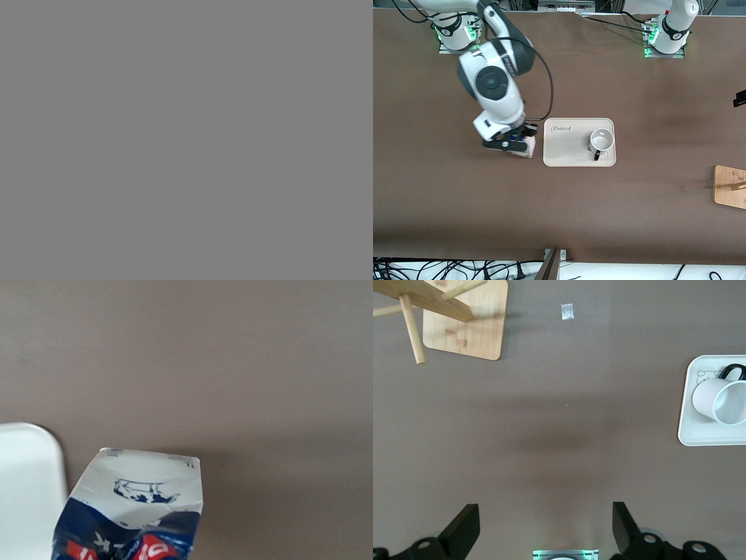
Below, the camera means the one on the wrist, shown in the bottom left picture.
The spot at column 35, row 446 appears at a camera distance of 37 centimeters.
Measured from the camera, the spot at column 269, row 305 is 39 centimeters away.
Relative to the camera, the spot at column 47, row 363 sits at a depth of 37 centimeters.
The estimated distance from the spot at column 30, row 451 to the spot at column 47, row 363 is 9 centimeters.
